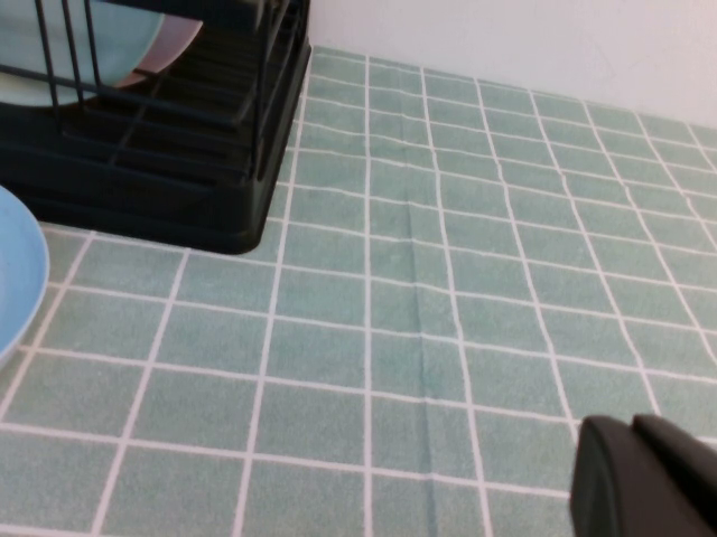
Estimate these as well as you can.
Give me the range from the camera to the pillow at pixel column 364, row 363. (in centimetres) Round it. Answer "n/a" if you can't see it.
n/a
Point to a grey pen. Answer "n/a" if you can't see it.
n/a
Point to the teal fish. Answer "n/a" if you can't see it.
n/a
